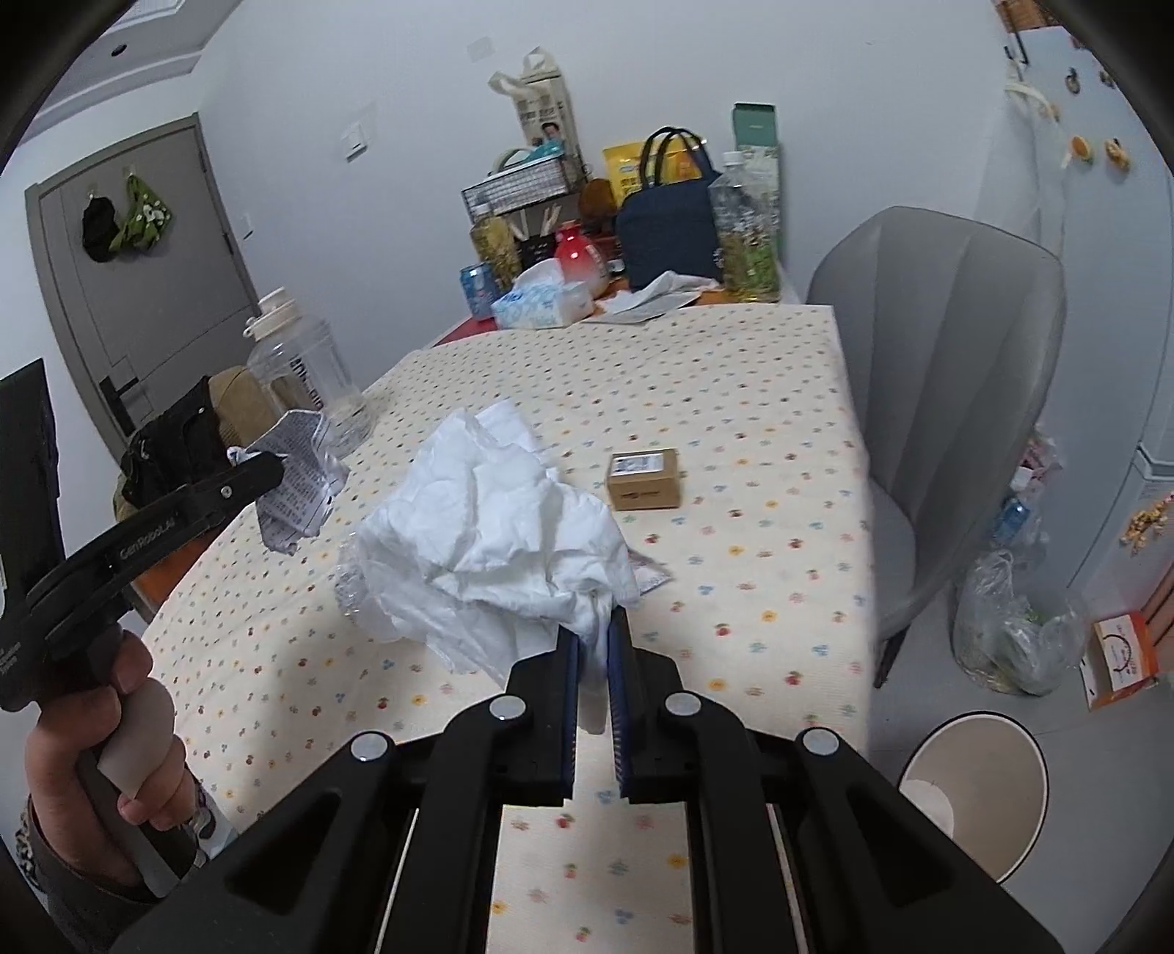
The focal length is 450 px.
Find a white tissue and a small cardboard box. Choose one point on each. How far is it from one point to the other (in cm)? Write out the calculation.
White tissue: at (483, 555), depth ≈ 11.2 cm
Small cardboard box: at (646, 478), depth ≈ 29.2 cm
Offset across the image ≈ 7.1 cm
Depth offset = 29.2 − 11.2 = 18.0 cm
Distance = √(offset across the image² + depth offset²) = √(7.1² + 18.0²) = 19.3 cm
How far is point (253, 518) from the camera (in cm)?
45.9
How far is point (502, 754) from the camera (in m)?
0.066
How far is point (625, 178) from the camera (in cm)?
71.9
